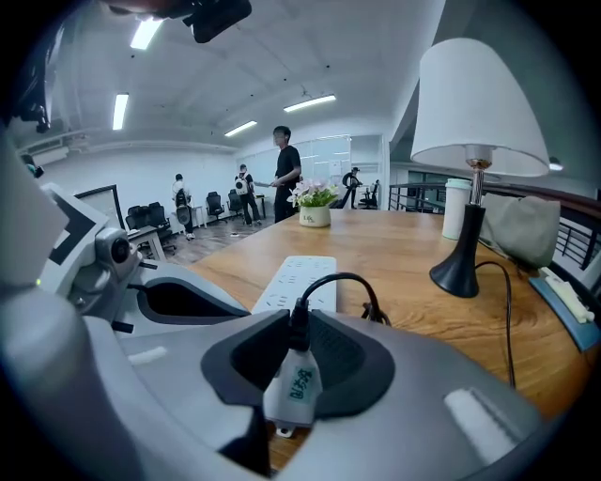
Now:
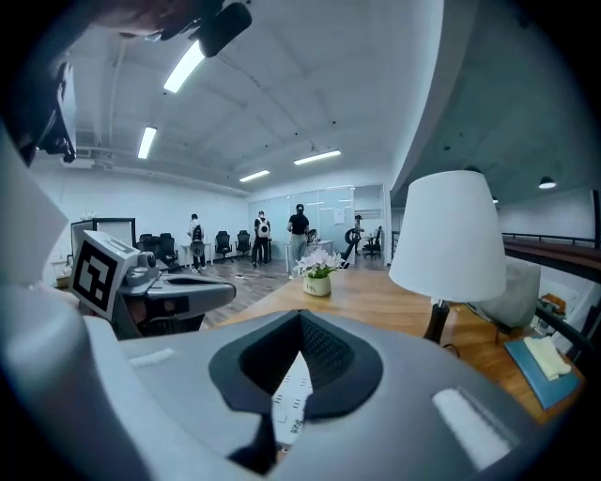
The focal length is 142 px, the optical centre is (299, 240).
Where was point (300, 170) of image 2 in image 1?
[291, 118]
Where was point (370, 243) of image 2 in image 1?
[367, 197]
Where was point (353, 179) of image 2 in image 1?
[350, 128]
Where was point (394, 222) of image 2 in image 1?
[393, 176]
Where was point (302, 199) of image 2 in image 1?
hidden
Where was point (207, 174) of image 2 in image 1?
[188, 133]
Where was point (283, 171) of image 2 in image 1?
[272, 120]
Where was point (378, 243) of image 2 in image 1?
[375, 198]
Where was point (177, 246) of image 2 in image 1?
[168, 214]
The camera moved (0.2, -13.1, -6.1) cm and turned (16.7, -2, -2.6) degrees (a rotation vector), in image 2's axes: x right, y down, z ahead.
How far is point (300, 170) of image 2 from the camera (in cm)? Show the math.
In image 1: (291, 118)
Lens distortion: too large to triangulate
Estimated depth ≈ 460.4 cm
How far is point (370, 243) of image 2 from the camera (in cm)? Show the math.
In image 1: (367, 197)
Lens distortion: small
Corrected for the turn = (367, 197) rotated by (-16.7, 2, 2.6) degrees = (371, 242)
Parallax in x = 371 − 370 = 1 px, too small to triangulate
Estimated depth ≈ 473.4 cm
